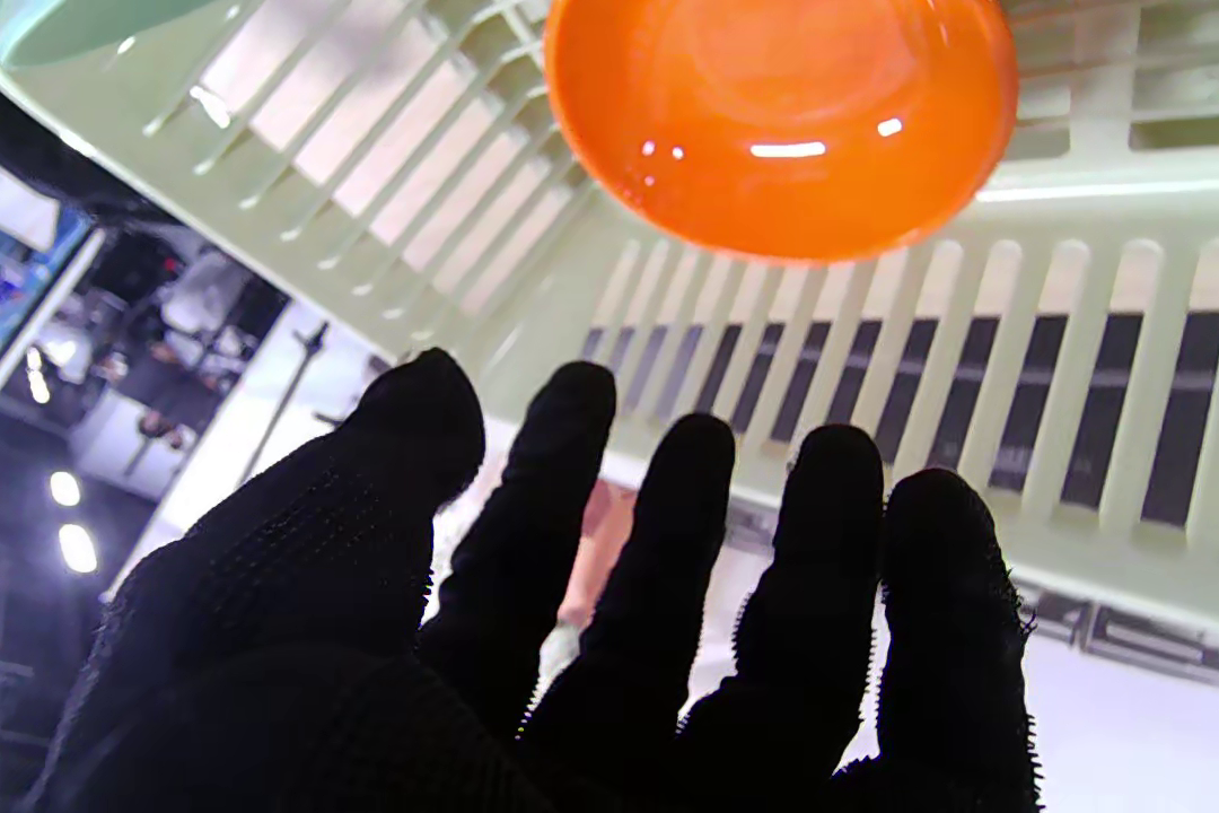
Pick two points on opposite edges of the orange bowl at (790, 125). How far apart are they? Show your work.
Actual size: about 14.0 cm
Edges: (562, 131), (1010, 131)
Size in the image = 1010 - 562 = 448 px
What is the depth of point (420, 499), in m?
0.08
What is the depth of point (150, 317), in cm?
306.6
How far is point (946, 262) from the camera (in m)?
0.25
